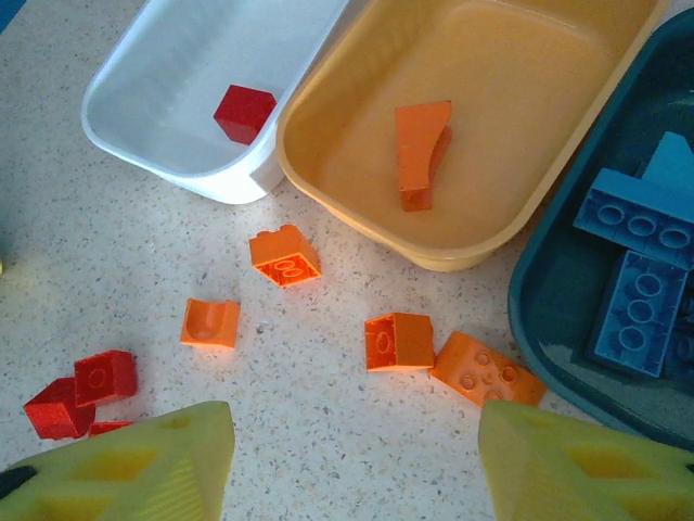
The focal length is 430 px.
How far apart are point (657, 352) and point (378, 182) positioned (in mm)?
197

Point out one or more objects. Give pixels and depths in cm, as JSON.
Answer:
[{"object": "orange tub", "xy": [325, 163], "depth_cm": 31.6}, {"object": "teal tub", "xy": [537, 293], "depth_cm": 26.3}]

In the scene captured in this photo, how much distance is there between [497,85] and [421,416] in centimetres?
24.2

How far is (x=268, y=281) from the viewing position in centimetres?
30.8

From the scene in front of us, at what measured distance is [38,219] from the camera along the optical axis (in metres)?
0.374

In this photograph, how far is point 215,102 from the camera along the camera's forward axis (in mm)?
369

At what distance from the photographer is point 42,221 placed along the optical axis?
0.371 metres

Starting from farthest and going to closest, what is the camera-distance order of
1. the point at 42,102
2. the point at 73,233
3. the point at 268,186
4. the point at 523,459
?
the point at 42,102
the point at 73,233
the point at 268,186
the point at 523,459

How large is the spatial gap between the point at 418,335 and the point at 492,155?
0.459ft

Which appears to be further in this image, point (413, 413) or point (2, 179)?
point (2, 179)

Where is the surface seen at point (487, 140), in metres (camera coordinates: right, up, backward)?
(0.099, 0.089, -0.302)

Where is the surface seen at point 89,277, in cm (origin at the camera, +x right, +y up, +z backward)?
(-21.1, -1.0, -34.3)

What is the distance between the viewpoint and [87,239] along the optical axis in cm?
35.5

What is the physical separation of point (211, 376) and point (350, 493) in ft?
0.396

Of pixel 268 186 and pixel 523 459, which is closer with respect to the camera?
pixel 523 459

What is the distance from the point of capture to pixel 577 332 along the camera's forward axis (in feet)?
0.827

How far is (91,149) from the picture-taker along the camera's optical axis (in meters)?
0.387

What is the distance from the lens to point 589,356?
23.7cm
